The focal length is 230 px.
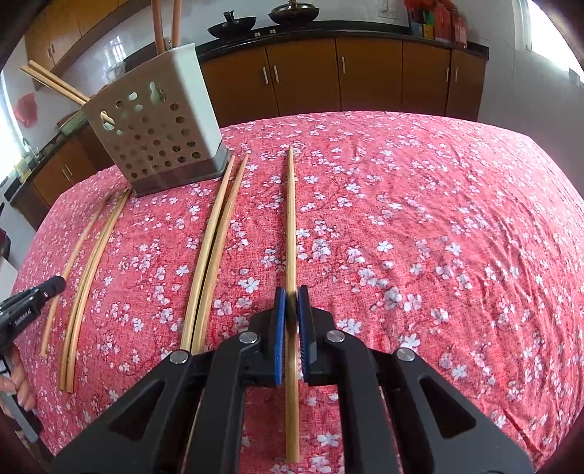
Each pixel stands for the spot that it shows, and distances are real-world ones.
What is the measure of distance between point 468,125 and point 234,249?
41.8 cm

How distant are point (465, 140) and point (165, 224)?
0.395 meters

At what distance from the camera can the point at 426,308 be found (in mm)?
112

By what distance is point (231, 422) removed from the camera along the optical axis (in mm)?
42

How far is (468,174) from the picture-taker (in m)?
0.184

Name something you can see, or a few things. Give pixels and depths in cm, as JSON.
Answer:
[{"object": "holder", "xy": [160, 124], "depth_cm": 16.8}, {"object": "single chopstick", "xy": [290, 218], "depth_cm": 16.6}]

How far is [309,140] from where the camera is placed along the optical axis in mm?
246

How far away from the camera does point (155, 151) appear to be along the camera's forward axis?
0.191m

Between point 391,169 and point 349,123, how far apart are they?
11.4 cm

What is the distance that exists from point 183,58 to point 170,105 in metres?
0.046

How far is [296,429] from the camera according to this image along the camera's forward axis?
0.262 ft

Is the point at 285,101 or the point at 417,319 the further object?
the point at 285,101

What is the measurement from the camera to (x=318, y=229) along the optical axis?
0.162 meters

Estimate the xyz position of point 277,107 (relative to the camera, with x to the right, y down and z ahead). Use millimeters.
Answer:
(-82, -764, 1176)

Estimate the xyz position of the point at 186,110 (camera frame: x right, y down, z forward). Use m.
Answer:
(-0.094, -0.113, 0.162)

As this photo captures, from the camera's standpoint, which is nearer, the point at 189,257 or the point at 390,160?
the point at 189,257

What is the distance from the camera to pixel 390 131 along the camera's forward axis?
24.7cm

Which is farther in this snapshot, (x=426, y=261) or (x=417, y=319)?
(x=426, y=261)
